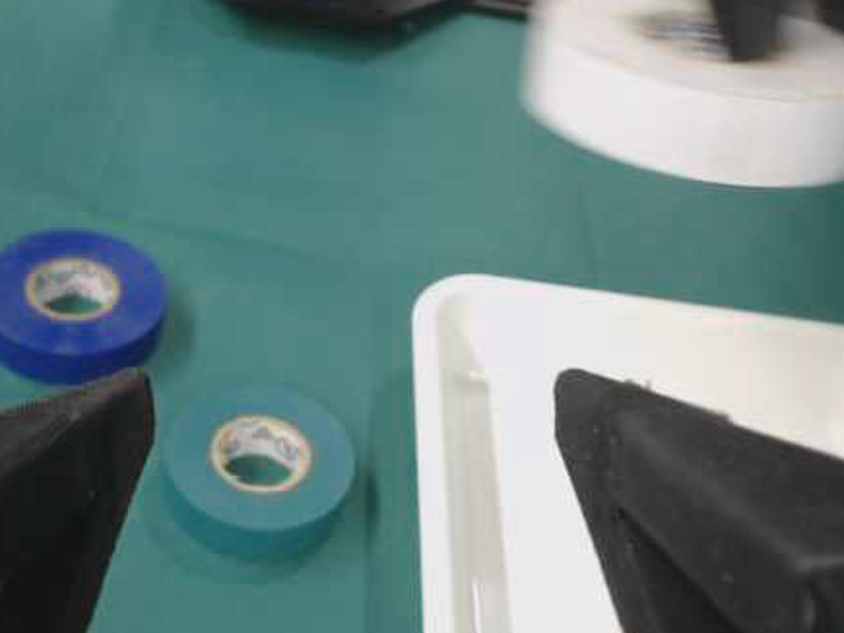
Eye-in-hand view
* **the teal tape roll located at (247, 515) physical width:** 7 centimetres.
